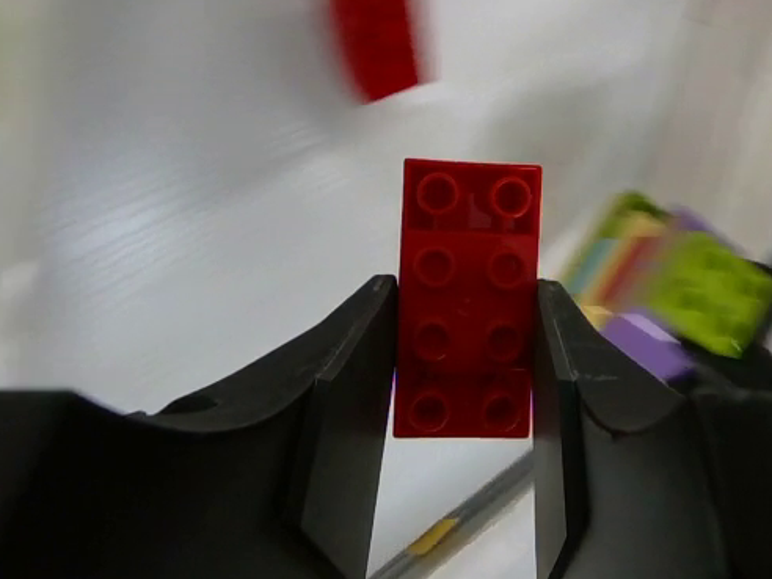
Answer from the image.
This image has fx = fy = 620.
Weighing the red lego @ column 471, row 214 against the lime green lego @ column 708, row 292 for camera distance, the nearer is the red lego.
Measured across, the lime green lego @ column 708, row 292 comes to 4 centimetres.
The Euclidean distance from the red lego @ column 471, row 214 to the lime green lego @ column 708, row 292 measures 11 centimetres.
